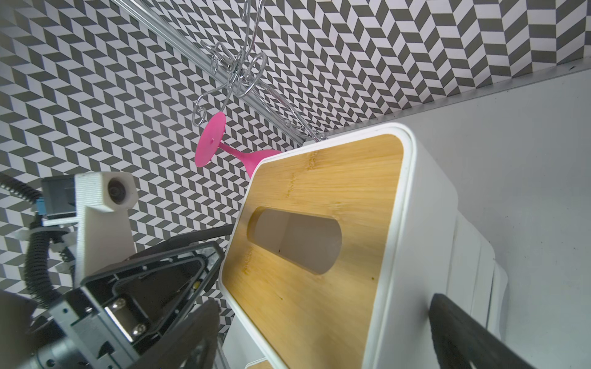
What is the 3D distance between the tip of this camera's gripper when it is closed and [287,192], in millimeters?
79

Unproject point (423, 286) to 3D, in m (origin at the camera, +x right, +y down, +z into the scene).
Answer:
(0.047, 0.036, 0.082)

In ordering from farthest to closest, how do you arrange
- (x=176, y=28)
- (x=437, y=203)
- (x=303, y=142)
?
(x=303, y=142) → (x=176, y=28) → (x=437, y=203)

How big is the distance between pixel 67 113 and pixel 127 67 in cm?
16.6

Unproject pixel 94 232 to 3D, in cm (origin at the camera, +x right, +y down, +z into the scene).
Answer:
(-16.1, 3.0, 15.7)

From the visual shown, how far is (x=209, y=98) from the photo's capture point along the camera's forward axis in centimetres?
64.2

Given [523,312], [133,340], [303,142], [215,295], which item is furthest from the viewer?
[303,142]

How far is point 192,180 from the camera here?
624 millimetres

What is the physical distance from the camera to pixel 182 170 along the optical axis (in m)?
0.61

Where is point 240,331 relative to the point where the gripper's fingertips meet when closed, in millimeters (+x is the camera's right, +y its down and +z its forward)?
(-188, 326, 493)

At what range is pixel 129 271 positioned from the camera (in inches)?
5.72

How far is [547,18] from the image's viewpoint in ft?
0.85

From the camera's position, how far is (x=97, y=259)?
0.499 ft

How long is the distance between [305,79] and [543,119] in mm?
450

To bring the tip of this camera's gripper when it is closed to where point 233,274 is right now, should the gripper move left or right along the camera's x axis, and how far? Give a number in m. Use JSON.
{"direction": "left", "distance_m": 0.060}

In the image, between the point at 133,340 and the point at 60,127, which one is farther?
the point at 60,127

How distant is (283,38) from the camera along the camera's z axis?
0.45 metres

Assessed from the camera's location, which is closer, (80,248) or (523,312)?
(80,248)

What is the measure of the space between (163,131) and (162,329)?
0.57 metres

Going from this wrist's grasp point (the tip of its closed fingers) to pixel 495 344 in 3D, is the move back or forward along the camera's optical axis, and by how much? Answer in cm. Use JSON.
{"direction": "back", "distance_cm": 3.4}

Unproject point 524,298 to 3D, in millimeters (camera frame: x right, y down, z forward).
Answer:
(244, 113, 228)

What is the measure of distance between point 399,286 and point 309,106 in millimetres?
624

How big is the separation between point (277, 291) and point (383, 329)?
0.209 ft

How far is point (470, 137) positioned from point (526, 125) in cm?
6.5

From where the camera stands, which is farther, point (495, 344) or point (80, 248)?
point (80, 248)

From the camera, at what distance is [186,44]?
1.875 feet

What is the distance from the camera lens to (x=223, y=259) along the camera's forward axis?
7.17 inches
